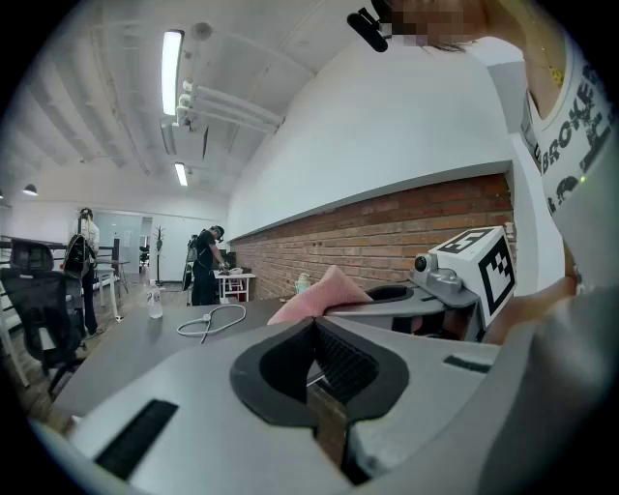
Prompt: Straight-line distance, the pink cloth near (318, 293) to the spot at (209, 215)? A rough figure will do.
Response: 5529 millimetres.

Prompt: Straight-line distance, the spot at (408, 328) to the spot at (253, 144)? A rough figure will do.
Response: 3351 millimetres.

Prompt: Straight-line distance, the spot at (434, 214) to the spot at (403, 288)? A rough figure will do.
Response: 598 millimetres.

Prompt: Straight-line distance, the spot at (256, 310) to the spot at (381, 218)? A rough figure will do.
Response: 921 millimetres.

Prompt: Of the spot at (434, 214) and the pink cloth near (318, 293), which has the smaller depth?
Response: The pink cloth near (318, 293).

Prompt: Depth order question: does the spot at (256, 310) come after the spot at (408, 328) going away from the camera? Answer yes or no.
Response: Yes.

Prompt: Quick one: the spot at (253, 144) or the spot at (381, 218), which is farther out from the camera?
Response: The spot at (253, 144).

